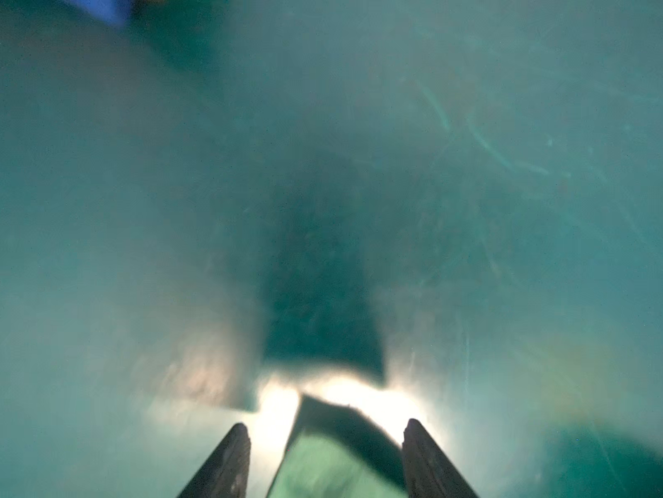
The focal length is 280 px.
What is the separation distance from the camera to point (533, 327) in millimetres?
106

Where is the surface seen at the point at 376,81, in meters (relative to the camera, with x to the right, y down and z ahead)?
(0.014, -0.048, 0.089)

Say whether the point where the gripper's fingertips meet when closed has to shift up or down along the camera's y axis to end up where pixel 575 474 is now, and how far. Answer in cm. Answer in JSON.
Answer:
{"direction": "down", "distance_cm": 3.6}

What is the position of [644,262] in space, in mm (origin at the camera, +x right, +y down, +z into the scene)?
(117, 5, 107)

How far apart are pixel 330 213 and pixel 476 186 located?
5.0 cm

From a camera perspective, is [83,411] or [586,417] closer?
[83,411]

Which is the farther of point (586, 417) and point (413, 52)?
point (586, 417)

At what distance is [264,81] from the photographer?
0.085 meters

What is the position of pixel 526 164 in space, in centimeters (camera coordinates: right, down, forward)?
(6.5, -2.6, 9.7)

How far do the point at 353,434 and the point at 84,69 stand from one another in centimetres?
14.2

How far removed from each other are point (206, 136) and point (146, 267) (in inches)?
1.73

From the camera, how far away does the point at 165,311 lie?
9.2 cm

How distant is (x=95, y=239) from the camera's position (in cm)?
8.7

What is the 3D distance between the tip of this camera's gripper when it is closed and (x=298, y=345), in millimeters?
26

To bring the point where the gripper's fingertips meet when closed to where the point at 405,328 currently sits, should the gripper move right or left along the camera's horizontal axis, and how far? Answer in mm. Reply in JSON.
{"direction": "right", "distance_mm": 30}

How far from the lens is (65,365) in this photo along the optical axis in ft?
0.300

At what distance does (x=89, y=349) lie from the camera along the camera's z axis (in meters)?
0.092

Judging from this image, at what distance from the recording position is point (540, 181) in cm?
9.8

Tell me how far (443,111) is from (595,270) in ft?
0.262

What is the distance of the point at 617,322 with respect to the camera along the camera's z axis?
0.360 ft

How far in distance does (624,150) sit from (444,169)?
0.063 meters

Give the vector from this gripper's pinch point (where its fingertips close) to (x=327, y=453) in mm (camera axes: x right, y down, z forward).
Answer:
(1, 19, 15)

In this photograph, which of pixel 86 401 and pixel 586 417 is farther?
pixel 586 417

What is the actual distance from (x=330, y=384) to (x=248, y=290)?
0.045 metres

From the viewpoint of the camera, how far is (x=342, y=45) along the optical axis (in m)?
0.086
